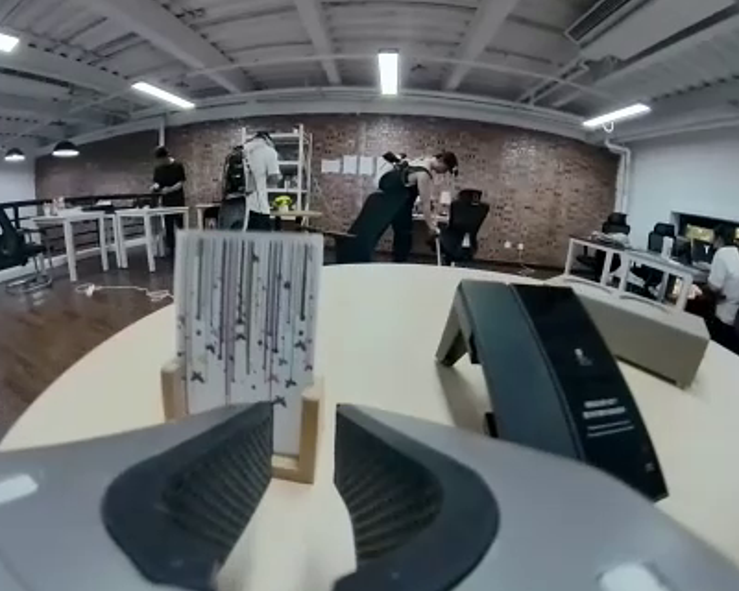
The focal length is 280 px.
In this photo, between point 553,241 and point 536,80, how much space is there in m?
2.524

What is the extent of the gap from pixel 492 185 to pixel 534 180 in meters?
0.765

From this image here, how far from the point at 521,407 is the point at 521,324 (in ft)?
0.216

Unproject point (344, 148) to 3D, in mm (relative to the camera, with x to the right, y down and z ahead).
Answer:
(-333, -2359, 4114)

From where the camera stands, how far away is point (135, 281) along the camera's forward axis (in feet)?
7.479

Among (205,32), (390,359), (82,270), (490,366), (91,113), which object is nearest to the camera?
(490,366)

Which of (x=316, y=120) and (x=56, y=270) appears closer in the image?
(x=56, y=270)

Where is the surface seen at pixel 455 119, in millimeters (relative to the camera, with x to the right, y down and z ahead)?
(1473, -2738, 3964)

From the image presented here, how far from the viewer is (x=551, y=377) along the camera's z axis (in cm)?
17.4

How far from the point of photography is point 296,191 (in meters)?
3.784

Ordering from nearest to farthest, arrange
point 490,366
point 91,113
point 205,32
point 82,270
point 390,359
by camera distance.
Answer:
1. point 490,366
2. point 390,359
3. point 205,32
4. point 82,270
5. point 91,113

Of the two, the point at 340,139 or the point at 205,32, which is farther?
the point at 340,139

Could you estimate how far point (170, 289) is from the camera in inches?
87.54

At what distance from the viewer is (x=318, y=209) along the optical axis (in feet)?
14.369

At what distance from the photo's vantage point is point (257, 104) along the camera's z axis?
3.819m

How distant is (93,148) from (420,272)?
7.117 metres

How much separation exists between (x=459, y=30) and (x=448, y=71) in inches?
34.53

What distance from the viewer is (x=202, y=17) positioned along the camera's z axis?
1.752 meters

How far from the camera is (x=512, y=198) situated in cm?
429.1

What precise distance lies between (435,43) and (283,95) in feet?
7.970

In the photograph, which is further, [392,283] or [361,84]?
[361,84]

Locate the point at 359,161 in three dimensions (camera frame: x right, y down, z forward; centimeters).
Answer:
(-10.5, -213.5, 417.1)

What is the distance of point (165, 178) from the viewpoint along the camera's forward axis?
2772mm
